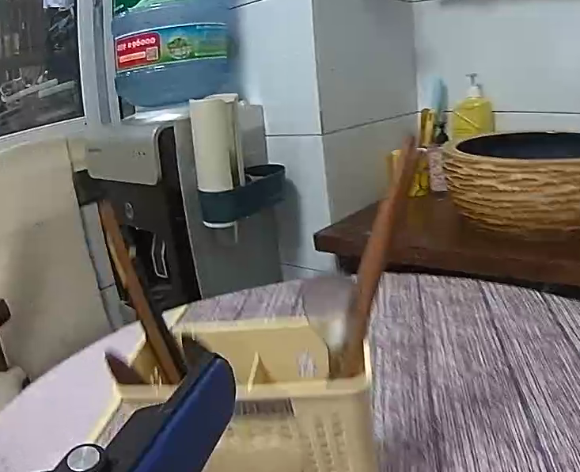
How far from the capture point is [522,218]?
28.01 inches

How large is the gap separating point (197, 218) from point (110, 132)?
10.78 inches

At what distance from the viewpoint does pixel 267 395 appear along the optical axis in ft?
0.760

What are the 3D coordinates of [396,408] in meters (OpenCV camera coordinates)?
(0.092, 0.160, 0.424)

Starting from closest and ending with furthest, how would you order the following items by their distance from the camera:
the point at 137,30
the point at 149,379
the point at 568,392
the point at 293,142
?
1. the point at 149,379
2. the point at 568,392
3. the point at 137,30
4. the point at 293,142

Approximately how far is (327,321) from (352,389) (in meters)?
0.052

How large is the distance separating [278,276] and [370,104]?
0.450m

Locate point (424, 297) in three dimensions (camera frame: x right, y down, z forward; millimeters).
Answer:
(175, 82, 620)

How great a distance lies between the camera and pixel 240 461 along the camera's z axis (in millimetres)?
253

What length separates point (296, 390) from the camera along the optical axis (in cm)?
23.0

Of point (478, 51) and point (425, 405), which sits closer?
point (425, 405)

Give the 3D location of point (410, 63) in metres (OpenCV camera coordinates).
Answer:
(0.293, -0.441, 1.163)

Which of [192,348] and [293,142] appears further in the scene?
[293,142]

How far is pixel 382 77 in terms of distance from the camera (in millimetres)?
1081

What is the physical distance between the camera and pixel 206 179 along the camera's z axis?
2.911 ft

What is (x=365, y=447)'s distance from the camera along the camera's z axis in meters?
0.242

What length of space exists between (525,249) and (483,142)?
1.054 feet

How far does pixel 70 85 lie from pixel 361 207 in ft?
2.557

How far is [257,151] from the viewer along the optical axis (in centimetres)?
105.6

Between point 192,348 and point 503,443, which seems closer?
point 192,348

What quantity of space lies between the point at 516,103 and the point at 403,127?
28.7 centimetres

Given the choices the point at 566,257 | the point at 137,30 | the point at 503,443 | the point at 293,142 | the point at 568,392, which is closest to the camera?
the point at 503,443

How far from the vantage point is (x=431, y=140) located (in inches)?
44.78
